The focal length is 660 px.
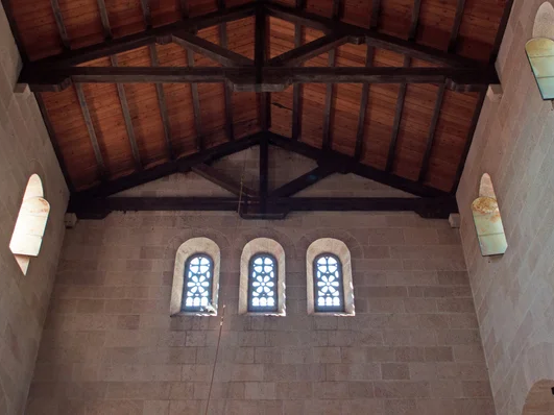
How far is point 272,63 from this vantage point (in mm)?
9203

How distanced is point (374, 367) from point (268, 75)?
170 inches

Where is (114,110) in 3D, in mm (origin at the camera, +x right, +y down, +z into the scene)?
(-2510, -1504, 10193)

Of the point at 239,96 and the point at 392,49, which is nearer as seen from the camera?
the point at 392,49

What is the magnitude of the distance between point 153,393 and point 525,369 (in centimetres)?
481

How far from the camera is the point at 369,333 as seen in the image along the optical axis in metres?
9.59

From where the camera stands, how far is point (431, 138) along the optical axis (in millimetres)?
10299

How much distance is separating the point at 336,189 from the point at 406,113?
1829 millimetres

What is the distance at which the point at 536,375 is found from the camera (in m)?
7.50

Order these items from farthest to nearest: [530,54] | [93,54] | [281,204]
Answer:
[281,204] > [93,54] > [530,54]

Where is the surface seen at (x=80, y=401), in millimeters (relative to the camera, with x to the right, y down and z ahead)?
(-2652, 2630, 8935)

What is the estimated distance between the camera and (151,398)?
29.5ft

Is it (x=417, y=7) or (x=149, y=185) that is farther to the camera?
(x=149, y=185)

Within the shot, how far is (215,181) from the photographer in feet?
36.8

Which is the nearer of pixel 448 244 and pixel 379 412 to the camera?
pixel 379 412

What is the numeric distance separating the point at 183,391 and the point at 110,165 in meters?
4.05

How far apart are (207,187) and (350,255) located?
2.72 m

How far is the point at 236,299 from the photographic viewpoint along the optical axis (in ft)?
32.4

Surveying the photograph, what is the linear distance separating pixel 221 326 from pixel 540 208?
4705mm

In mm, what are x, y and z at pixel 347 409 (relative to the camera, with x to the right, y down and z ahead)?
(956, 2722, 8915)

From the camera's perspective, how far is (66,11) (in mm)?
8607

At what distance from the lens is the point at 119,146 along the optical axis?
10.8 m

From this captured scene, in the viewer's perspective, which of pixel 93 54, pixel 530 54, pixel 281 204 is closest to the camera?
pixel 530 54
